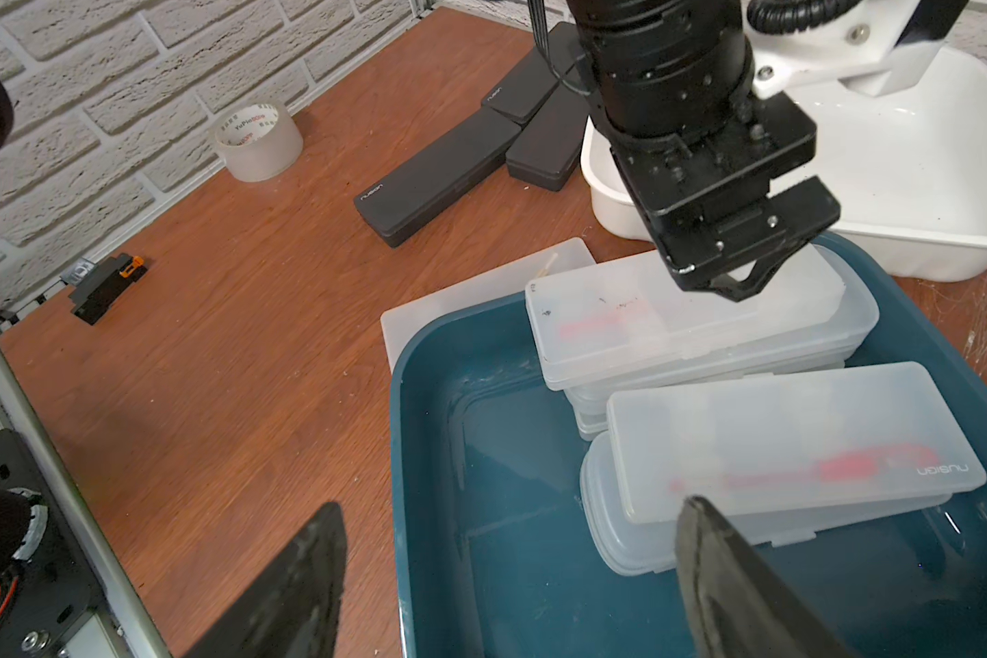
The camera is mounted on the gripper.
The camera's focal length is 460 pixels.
### How far is the teal storage box seen at (435,502) laterally from where the fingertips are?
(a) 5.7 centimetres left
(b) 5.7 centimetres right
(a)

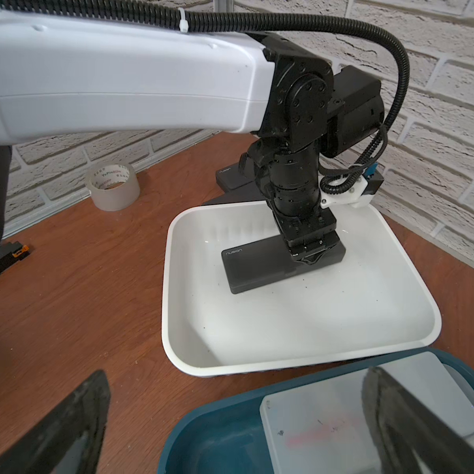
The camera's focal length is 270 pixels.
### How far is the blue tray seen at (213,435) laterally from where the fingertips are?
(a) 3.0 centimetres left
(b) 3.0 centimetres right
(a)

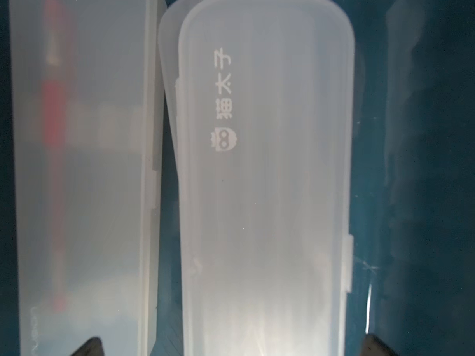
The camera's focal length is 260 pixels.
### How far is the frosted case seen at (266,197) laterally from where the fingertips are?
1.5 centimetres right

